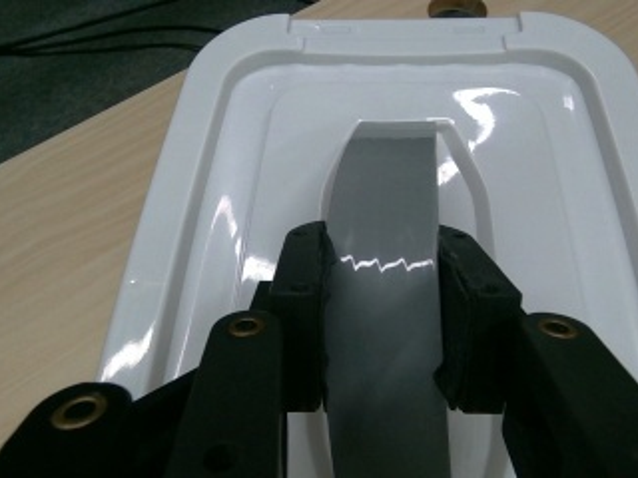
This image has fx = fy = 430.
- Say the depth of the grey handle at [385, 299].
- 88 mm
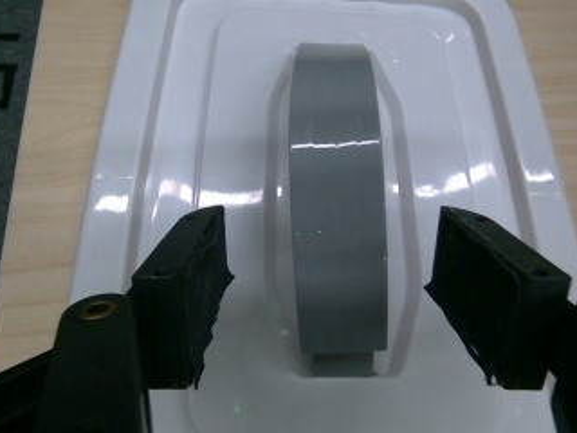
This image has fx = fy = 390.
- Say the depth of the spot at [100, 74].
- 162 mm
